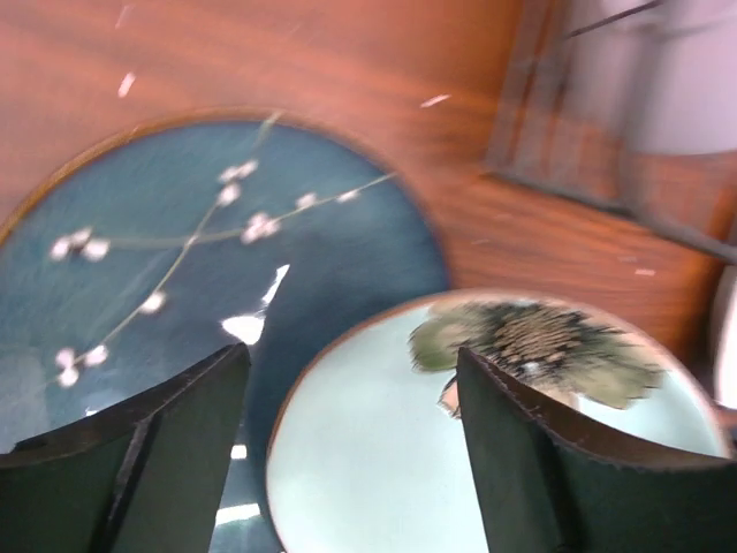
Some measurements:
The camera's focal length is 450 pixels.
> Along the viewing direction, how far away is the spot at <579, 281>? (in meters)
~0.335 m
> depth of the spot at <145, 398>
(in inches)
~3.7 in
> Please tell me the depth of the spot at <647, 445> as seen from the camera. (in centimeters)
~7.3 cm
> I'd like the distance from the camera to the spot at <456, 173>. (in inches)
~10.5 in
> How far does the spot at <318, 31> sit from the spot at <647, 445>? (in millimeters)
~216 mm
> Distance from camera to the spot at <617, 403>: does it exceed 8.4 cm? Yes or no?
Yes
